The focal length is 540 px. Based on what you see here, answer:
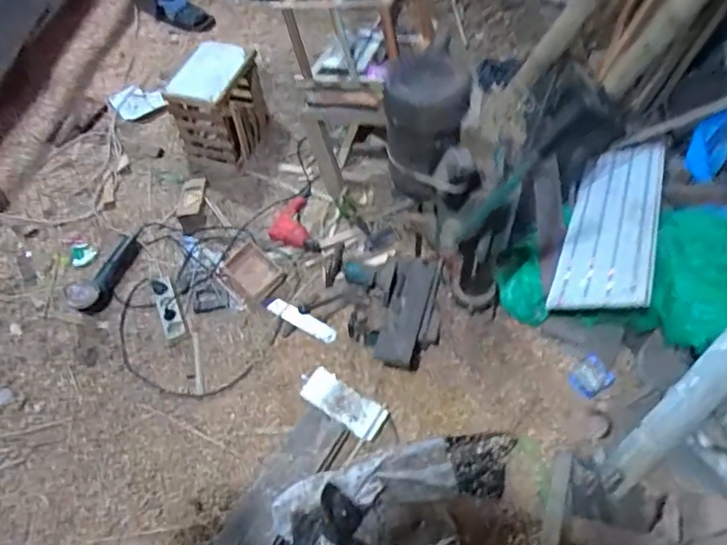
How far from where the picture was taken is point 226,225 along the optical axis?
1.650 m

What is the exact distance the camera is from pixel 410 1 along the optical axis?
2400 mm

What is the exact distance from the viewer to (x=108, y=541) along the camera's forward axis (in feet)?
3.994

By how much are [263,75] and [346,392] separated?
117.4 cm

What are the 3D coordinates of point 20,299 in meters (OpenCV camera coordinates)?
(-0.984, 0.078, 1.548)

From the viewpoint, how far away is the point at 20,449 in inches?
53.45

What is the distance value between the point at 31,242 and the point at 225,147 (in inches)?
26.34

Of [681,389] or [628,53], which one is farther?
[628,53]

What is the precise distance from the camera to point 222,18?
241.2 centimetres

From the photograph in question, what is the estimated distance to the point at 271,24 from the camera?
2402mm

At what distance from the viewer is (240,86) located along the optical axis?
187.9 cm

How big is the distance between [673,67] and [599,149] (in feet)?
1.403

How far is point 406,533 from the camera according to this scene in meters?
1.130

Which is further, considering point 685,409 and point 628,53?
point 628,53

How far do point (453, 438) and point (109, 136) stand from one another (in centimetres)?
154.9

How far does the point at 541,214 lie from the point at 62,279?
4.773 feet

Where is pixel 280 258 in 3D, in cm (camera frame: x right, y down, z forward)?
(-24.6, -4.3, 160.8)

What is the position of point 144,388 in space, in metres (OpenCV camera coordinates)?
(-0.578, 0.307, 1.421)

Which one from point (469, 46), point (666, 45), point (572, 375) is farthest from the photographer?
point (469, 46)

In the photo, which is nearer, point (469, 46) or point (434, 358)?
point (434, 358)

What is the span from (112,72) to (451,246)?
1.737 meters

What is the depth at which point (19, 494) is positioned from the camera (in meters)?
1.298

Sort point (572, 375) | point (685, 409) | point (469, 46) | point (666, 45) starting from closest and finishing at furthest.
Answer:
point (685, 409), point (572, 375), point (666, 45), point (469, 46)
